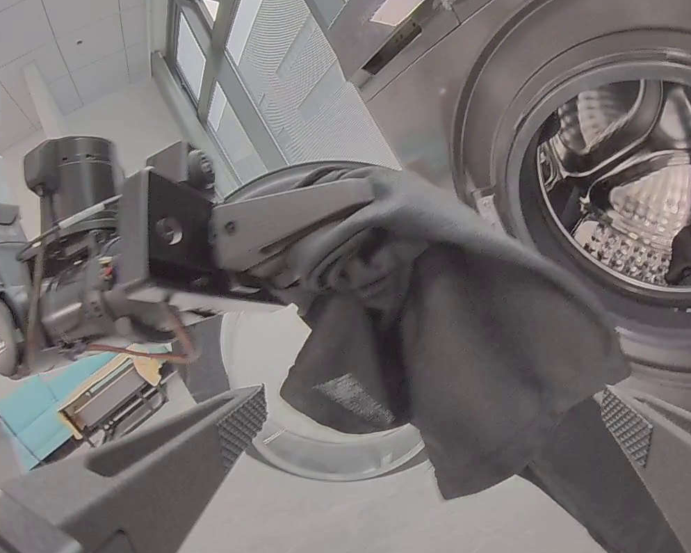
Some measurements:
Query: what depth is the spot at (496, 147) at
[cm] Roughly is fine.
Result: 35 cm
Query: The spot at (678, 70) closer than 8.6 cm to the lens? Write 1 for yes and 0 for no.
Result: 0
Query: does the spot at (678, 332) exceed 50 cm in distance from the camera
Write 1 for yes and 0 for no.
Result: 0
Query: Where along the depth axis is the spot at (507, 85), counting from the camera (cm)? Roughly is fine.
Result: 29 cm
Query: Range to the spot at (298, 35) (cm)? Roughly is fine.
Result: 163 cm
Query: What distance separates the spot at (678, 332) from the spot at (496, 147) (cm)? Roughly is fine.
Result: 30 cm
